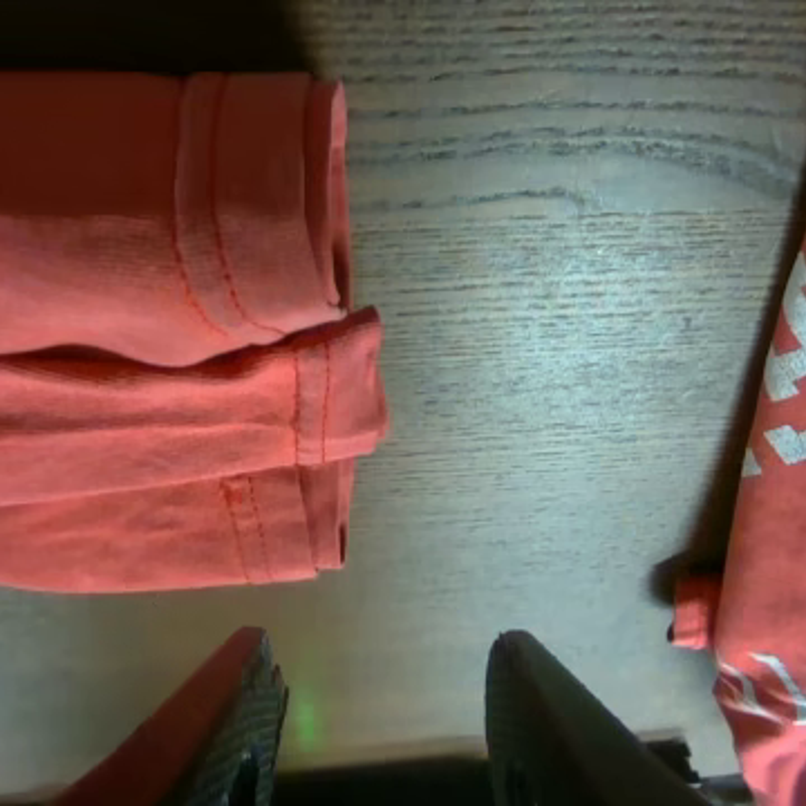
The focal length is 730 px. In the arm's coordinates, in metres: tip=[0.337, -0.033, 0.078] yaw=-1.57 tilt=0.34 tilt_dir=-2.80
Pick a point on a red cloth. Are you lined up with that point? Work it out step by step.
Red cloth: pixel (23, 383)
Going straight down, the gripper lands at: (344, 370)
Offset right in the image ~ -0.060 m
Offset up in the image ~ 0.001 m
Image right, in the arm's axes = (cos(yaw), sin(yaw)) = (cos(-1.57), sin(-1.57)) = (0.001, -1.000)
Image up, in the arm's axes = (-sin(yaw), cos(yaw)) = (1.000, 0.001)
Move = offset right * image right + offset up * image up = -0.060 * (0.001, -1.000) + 0.001 * (1.000, 0.001) = (0.001, 0.060) m
New position = tip + move = (0.337, -0.033) + (0.001, 0.060) = (0.338, 0.027) m
Distance to move = sqrt(0.001**2 + 0.060**2) = 0.060 m
Lined up (within 0.02 m)? 0.060 >= 0.02, so no
